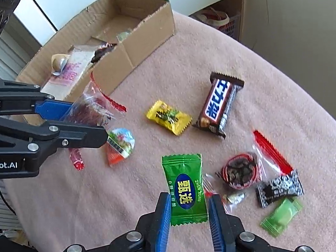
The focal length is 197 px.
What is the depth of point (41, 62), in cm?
25.0
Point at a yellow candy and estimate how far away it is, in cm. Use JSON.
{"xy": [168, 116], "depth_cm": 21.8}
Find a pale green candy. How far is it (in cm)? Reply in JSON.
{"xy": [281, 216], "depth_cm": 17.4}
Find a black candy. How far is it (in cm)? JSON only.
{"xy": [279, 189], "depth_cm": 17.8}
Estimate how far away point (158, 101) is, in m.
0.227
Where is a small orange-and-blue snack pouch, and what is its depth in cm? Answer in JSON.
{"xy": [120, 145], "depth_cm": 20.7}
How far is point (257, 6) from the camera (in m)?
0.533
